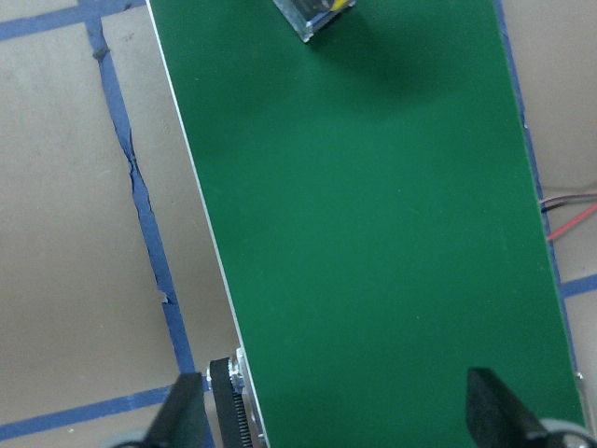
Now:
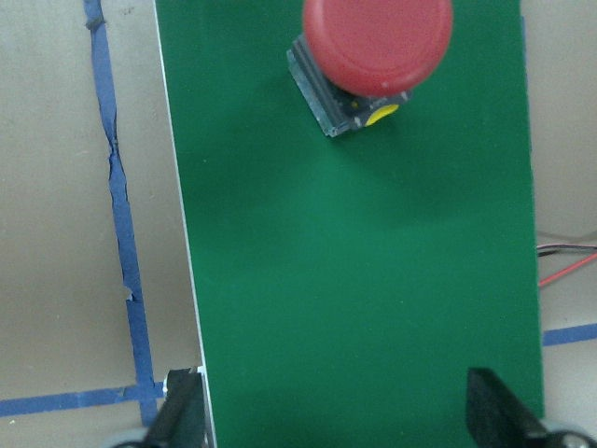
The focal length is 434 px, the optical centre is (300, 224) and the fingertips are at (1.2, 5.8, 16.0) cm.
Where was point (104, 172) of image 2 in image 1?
[126, 187]
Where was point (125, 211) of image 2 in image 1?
[151, 220]
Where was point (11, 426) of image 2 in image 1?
[70, 434]
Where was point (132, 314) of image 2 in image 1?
[169, 315]
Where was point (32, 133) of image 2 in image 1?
[57, 161]
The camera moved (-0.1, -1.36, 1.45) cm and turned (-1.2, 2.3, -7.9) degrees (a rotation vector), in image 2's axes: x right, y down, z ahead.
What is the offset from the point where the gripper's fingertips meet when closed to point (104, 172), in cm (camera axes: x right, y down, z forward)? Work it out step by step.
In image 1: (126, 187)
Lens distortion: small
Without the rotation = (126, 187) rotated by (1.2, -2.3, 7.9) degrees = (113, 152)
Shift in y = 152 - 172 = -20 px
Pixels from centre = 152 - 224 = -72 px
Depth = (focal length * move down - pixels from centre * move ahead) / shift = (434 * (-1.36) - (-72) * 1.45) / (-20) = (-590.24 - (-104.4)) / (-20) = -485.84 / (-20) = 24.3 cm
Right of the camera = (x - centre x) * depth / focal length = (104 - 300) * 24.3 / 434 = -11.0 cm
Down from the camera = (y - centre y) * depth / focal length = (172 - 224) * 24.3 / 434 = -2.9 cm
Offset = (right, down, depth) - fingertips = (-11.0, -2.9, 24.3) - (1.2, 5.8, 16.0) = (-12.2, -8.7, 8.3) cm
Between the fingers? no
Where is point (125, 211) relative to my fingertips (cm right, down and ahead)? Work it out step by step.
In image 1: (151, 220)
Lens distortion: small
Without the rotation = (151, 220) rotated by (1.2, -2.3, 7.9) degrees = (134, 189)
Shift in y = 189 - 211 = -22 px
Pixels from centre = 189 - 224 = -35 px
Depth = (focal length * move down - pixels from centre * move ahead) / shift = (434 * (-1.36) - (-35) * 1.45) / (-22) = (-590.24 - (-50.75)) / (-22) = -539.49 / (-22) = 24.5 cm
Right of the camera = (x - centre x) * depth / focal length = (125 - 300) * 24.5 / 434 = -9.9 cm
Down from the camera = (y - centre y) * depth / focal length = (211 - 224) * 24.5 / 434 = -0.7 cm
Offset = (right, down, depth) - fingertips = (-9.9, -0.7, 24.5) - (1.2, 5.8, 16.0) = (-11.1, -6.5, 8.5) cm
Between the fingers? no
